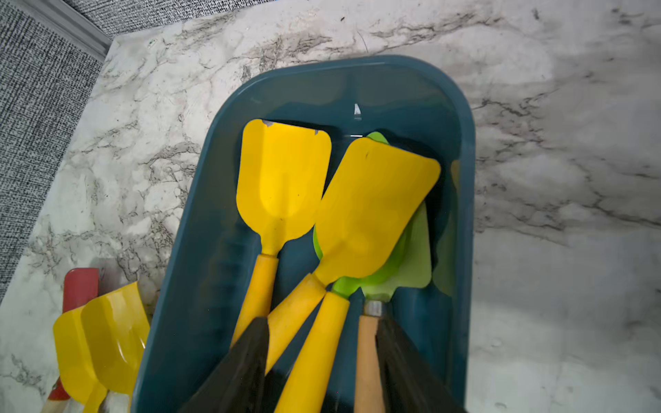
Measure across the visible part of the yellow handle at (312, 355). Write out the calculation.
Actual size ~ 2.1 cm
Edges: (300, 351), (333, 364)
Size in the image = sqrt((333 - 300)**2 + (364 - 351)**2) = 35 px
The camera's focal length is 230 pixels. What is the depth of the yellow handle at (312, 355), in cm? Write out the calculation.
Distance from the camera = focal length * actual size / size in the image = 230 * 2.1 / 35 = 13.8 cm
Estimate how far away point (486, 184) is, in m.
0.156
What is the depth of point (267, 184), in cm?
18.2
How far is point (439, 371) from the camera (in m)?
0.116
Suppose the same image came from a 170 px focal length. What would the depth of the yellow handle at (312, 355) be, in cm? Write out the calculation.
Distance from the camera = focal length * actual size / size in the image = 170 * 2.1 / 35 = 10.2 cm
